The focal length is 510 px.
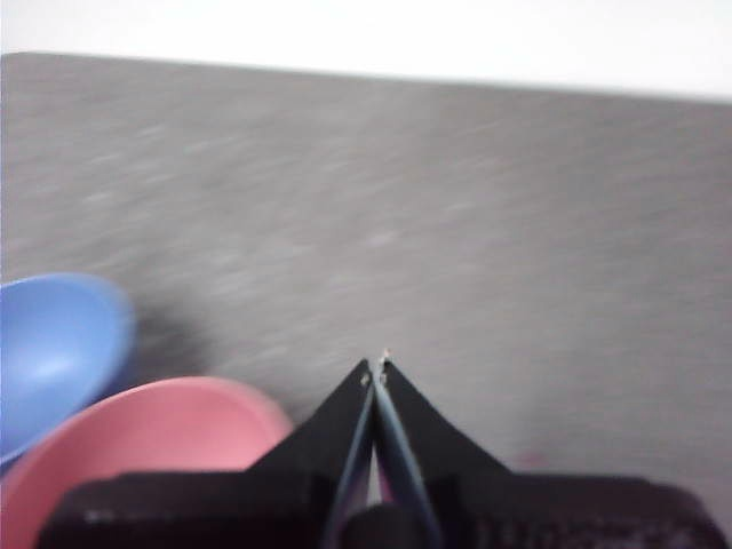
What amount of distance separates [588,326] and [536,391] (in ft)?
0.25

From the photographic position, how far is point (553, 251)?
1.542 feet

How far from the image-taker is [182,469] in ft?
1.03

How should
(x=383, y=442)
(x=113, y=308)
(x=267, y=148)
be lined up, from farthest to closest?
(x=267, y=148)
(x=113, y=308)
(x=383, y=442)

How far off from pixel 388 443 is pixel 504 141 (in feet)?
1.84

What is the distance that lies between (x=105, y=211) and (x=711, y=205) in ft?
2.00

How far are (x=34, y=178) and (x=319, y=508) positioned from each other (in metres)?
0.66

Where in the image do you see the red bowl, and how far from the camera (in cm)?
(150, 439), 31.0 cm

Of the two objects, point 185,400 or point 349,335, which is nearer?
point 185,400

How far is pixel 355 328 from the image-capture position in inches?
16.30

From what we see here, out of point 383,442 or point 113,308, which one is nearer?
point 383,442

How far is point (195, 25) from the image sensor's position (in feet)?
2.52

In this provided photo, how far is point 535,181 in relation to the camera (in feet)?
1.80

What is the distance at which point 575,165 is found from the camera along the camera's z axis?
1.864 feet

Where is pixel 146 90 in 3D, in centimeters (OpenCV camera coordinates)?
(-32.7, -26.1, 74.2)

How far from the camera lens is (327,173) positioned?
1.892 ft

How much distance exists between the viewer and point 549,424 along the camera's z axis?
1.139 feet

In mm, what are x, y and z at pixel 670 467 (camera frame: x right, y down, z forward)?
(184, 121, 323)
